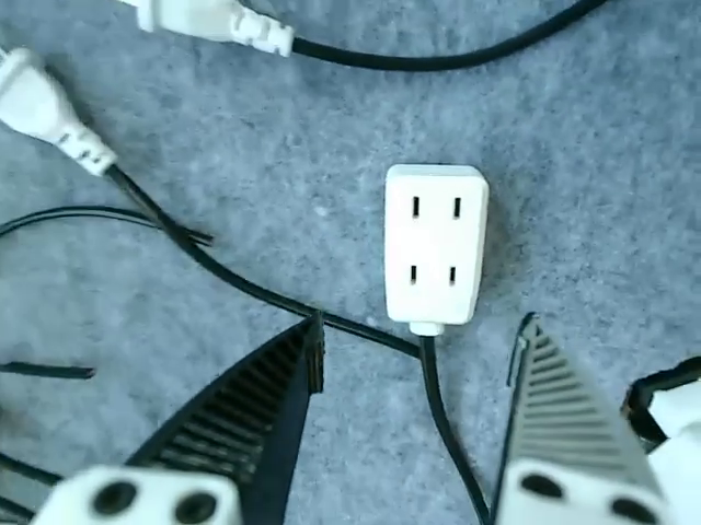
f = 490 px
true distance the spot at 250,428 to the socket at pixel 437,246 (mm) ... 83
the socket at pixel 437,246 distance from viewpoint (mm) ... 151
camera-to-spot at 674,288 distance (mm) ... 169
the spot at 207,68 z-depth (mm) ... 149
